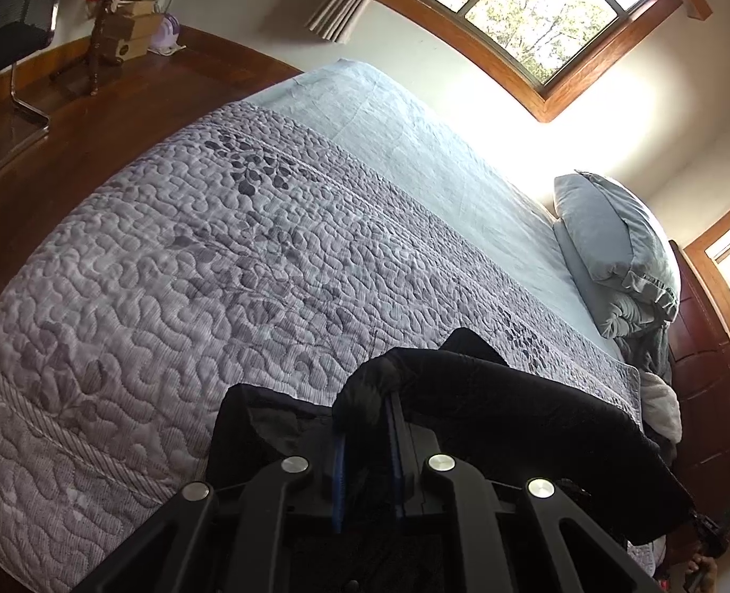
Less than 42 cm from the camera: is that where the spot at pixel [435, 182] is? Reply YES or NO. NO.
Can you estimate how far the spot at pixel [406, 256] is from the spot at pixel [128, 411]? 42.6 cm.
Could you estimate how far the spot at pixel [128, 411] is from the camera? 18.2 cm.
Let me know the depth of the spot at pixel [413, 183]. 74.7 cm.
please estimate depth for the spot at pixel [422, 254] 53.6 cm.
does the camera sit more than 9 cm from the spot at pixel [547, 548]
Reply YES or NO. NO.
